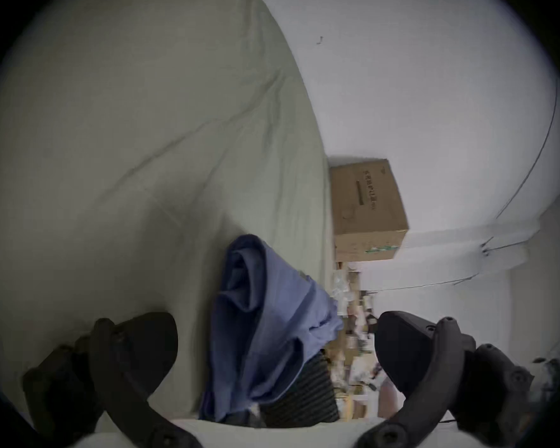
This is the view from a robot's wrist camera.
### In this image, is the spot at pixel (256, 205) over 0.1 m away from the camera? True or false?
True.

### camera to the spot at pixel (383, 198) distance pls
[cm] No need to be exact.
107

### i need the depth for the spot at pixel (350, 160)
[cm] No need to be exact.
128

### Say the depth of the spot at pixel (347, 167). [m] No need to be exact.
1.31

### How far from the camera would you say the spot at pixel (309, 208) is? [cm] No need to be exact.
45

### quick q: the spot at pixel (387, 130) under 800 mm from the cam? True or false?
False.

